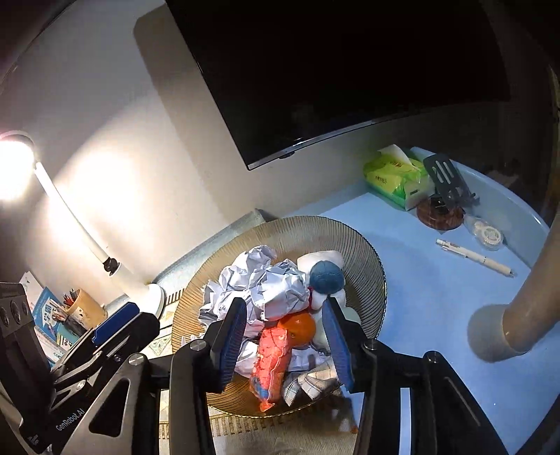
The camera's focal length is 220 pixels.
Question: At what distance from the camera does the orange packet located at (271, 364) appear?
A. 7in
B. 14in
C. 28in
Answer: A. 7in

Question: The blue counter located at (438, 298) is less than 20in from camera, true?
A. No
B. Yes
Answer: B. Yes

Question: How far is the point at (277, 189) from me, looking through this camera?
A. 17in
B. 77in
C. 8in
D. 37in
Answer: A. 17in

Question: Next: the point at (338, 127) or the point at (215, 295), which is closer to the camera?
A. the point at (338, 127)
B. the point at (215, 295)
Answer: B. the point at (215, 295)

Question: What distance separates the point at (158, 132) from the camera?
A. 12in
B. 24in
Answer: A. 12in

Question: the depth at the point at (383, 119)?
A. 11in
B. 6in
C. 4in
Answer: A. 11in

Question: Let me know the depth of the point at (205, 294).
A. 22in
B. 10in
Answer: B. 10in

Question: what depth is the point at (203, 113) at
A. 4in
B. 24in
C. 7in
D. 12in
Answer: D. 12in

